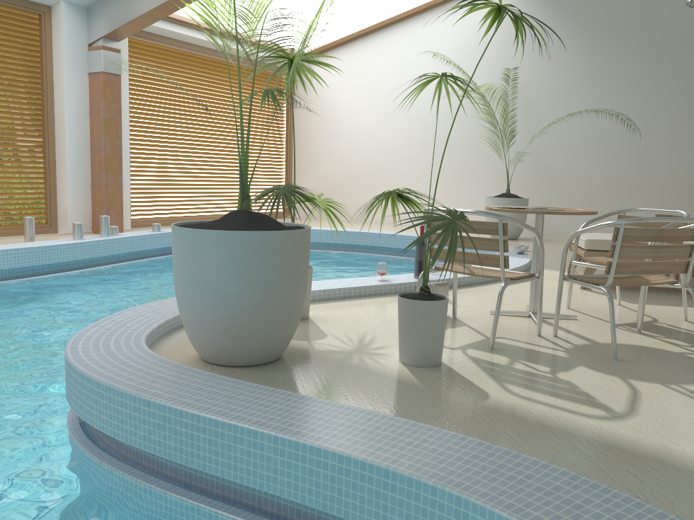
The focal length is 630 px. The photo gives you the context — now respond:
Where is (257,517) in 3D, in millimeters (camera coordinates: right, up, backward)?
(-299, -861, -2100)

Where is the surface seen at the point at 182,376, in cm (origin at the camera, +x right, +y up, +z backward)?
(-66, -46, -251)

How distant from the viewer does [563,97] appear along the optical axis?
10073 millimetres

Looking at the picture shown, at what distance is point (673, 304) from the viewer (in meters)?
4.78

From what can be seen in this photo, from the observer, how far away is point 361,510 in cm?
184

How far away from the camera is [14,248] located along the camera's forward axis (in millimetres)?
6332

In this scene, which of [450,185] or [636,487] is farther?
[450,185]

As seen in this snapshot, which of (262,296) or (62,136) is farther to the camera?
(62,136)

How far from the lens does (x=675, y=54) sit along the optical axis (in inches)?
362

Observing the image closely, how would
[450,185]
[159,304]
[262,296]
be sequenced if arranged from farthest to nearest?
[450,185] → [159,304] → [262,296]

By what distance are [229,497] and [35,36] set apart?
8.14m

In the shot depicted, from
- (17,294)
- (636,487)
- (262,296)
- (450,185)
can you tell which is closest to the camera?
(636,487)

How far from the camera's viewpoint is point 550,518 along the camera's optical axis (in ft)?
5.02

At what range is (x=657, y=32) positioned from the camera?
366 inches

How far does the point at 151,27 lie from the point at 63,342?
6.76 meters

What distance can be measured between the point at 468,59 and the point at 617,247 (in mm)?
8362

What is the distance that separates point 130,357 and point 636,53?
9269 millimetres

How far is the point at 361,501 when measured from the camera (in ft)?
6.03

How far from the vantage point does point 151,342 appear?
3.22 m

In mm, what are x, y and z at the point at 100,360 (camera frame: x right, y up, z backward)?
(-1054, -430, -2680)

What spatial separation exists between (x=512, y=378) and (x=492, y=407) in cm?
42

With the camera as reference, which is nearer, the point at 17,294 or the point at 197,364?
the point at 197,364

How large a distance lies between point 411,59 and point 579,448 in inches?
402
